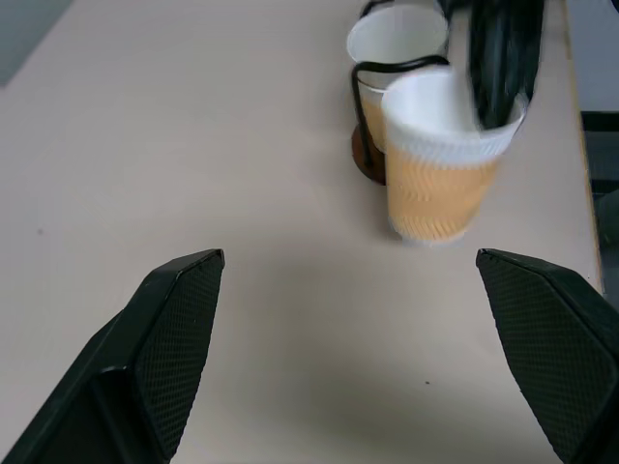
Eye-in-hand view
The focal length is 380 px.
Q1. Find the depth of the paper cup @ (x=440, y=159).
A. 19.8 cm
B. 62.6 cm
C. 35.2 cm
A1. A

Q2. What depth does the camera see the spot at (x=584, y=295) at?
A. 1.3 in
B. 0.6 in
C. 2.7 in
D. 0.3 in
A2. C

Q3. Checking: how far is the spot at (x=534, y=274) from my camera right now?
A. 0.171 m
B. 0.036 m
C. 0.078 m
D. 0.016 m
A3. C

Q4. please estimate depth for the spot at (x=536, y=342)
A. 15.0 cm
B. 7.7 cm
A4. B

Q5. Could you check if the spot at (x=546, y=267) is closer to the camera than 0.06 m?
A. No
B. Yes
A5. A

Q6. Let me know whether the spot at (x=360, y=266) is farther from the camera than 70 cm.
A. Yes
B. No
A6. B

